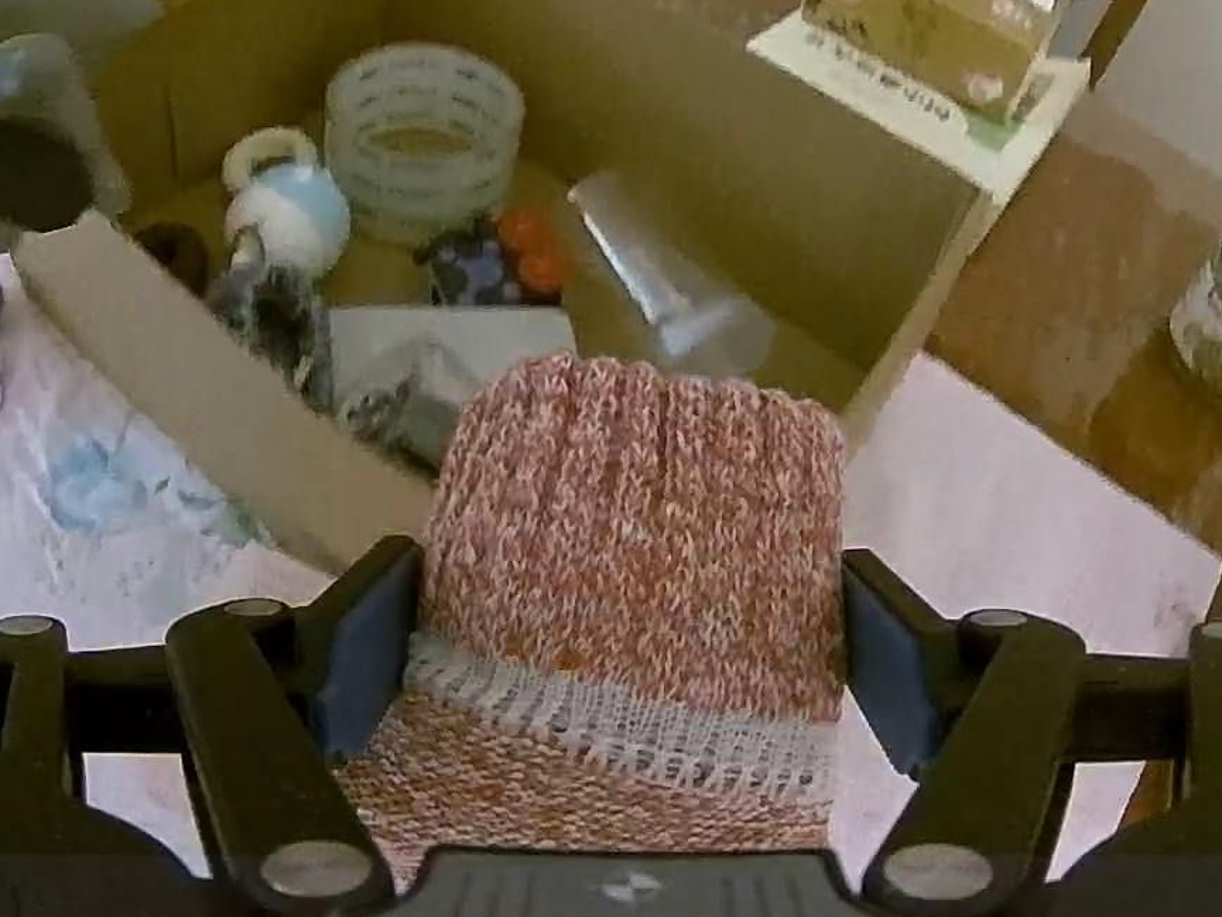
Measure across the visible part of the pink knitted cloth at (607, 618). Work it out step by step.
Actual span ~ 5.1 cm
Endpoints: (419, 620), (841, 616)
Span in pixels = sqrt((841 - 419)**2 + (620 - 616)**2) = 422 px
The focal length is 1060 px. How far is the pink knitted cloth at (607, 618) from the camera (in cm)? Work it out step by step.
Distance from the camera = focal length * actual span / span in pixels = 1060 * 5.1 / 422 = 12.8 cm
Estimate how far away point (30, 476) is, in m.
0.316
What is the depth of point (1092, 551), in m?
0.388
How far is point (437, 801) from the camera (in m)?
0.112
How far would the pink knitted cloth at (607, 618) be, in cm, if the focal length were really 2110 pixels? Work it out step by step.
Distance from the camera = focal length * actual span / span in pixels = 2110 * 5.1 / 422 = 25.5 cm
